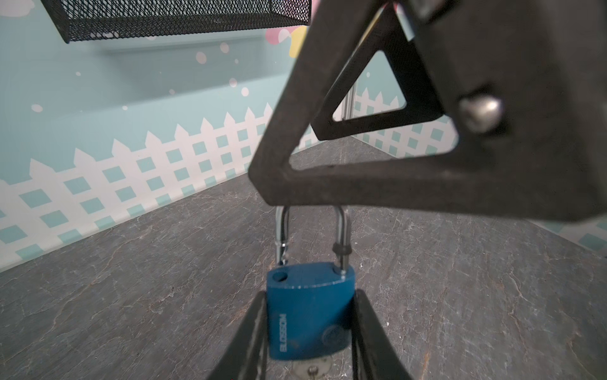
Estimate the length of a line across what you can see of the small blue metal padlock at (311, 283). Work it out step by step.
Real size ≈ 3.6 cm
Opposite edges: (266, 283), (354, 283)
Size in pixels = 354 - 266 = 88 px
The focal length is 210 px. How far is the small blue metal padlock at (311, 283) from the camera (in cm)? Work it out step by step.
Distance from the camera = focal length · real size / size in pixels = 210 · 3.6 / 88 = 8.6 cm
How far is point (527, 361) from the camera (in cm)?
28.2
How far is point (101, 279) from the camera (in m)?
0.37
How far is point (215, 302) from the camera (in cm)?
34.2
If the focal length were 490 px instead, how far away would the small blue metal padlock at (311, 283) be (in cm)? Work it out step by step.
Distance from the camera = focal length · real size / size in pixels = 490 · 3.6 / 88 = 20.0 cm
